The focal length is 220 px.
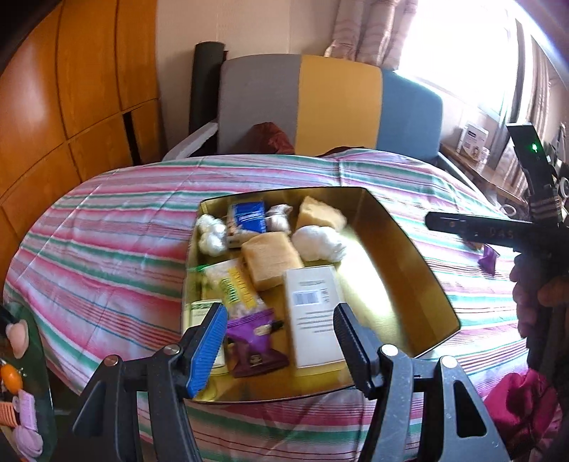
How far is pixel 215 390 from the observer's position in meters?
0.18

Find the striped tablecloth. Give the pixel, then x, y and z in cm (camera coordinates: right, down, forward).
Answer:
[107,256], at (-29.7, 1.4, 29.1)

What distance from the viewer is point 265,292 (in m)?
0.26

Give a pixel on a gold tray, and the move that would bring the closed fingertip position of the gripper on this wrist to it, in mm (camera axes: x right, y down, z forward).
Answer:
(409,249), offset (173, -33, 126)

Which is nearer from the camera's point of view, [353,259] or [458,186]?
[353,259]

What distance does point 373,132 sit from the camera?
0.84 metres

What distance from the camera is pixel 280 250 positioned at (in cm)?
25.3

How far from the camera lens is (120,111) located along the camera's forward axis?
2.320 feet

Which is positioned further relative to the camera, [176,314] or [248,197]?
[248,197]

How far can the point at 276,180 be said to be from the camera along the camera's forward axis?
1.482 feet

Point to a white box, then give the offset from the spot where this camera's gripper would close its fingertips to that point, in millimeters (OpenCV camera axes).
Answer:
[313, 309], offset (30, 19, 55)

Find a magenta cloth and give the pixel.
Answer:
[516,409]

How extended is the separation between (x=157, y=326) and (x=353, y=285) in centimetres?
25.0

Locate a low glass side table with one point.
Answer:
(37,374)

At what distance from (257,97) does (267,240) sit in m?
0.87

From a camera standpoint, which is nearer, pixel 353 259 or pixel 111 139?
pixel 353 259

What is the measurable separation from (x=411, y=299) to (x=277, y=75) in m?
0.99

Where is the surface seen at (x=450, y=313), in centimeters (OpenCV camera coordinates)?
(19.1, 7.4, 18.3)

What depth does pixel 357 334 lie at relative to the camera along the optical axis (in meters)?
0.09

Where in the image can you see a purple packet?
(256, 338)

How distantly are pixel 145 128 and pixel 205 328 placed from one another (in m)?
1.31

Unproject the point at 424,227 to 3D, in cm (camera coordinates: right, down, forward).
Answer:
(29.2, -4.2, 37.4)

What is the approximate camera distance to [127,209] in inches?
15.06
